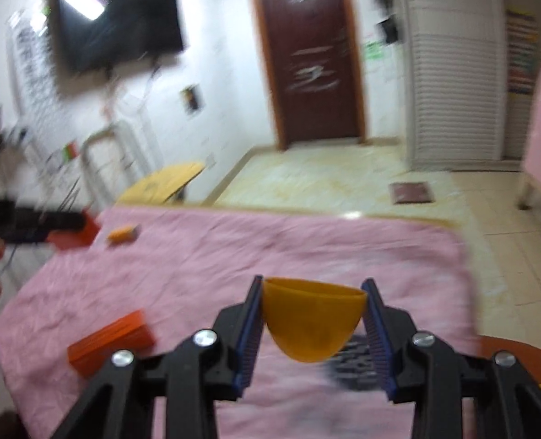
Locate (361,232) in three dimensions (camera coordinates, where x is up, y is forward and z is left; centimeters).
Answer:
(-1.3, 26.9, -9.0)

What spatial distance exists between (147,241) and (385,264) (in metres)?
0.301

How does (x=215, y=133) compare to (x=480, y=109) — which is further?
(x=215, y=133)

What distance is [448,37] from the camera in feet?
4.287

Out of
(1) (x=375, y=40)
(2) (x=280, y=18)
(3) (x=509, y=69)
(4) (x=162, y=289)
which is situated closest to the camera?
(4) (x=162, y=289)

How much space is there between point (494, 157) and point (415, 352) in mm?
2369

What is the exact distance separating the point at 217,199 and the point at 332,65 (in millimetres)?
1571

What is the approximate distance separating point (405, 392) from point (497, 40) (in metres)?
2.264

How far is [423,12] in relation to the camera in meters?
1.271

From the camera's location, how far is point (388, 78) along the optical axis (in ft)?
6.928

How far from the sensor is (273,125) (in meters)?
2.670

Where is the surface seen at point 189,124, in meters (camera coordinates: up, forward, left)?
(0.656, 1.848, 0.581)

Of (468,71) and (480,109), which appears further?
(480,109)

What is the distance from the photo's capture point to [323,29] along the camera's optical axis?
209.1 centimetres

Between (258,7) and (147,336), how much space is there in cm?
272.8

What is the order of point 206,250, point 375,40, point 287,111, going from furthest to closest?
1. point 287,111
2. point 375,40
3. point 206,250

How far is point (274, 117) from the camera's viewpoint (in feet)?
8.582

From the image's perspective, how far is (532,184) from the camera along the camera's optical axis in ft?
3.525

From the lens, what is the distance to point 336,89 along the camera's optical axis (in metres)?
2.366

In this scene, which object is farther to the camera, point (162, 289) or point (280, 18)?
point (280, 18)

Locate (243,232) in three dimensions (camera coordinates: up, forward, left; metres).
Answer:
(-0.015, 0.323, 0.031)

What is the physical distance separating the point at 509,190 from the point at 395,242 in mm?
1956

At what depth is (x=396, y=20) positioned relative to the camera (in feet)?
4.614
